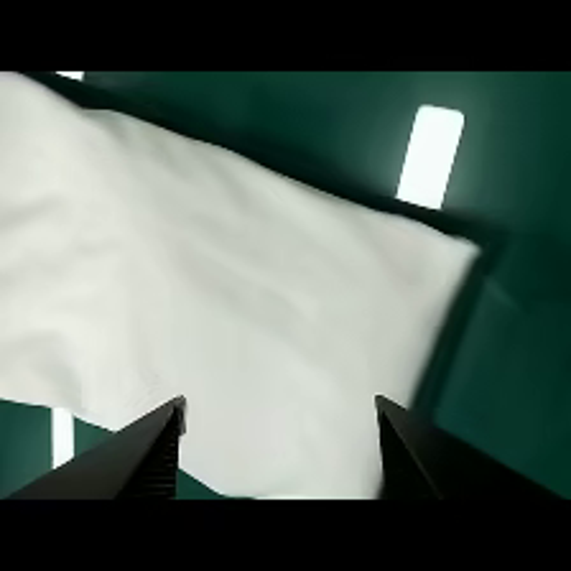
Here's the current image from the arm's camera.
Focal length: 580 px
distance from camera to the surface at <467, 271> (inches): 9.6
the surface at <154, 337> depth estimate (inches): 12.7
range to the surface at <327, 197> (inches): 10.4
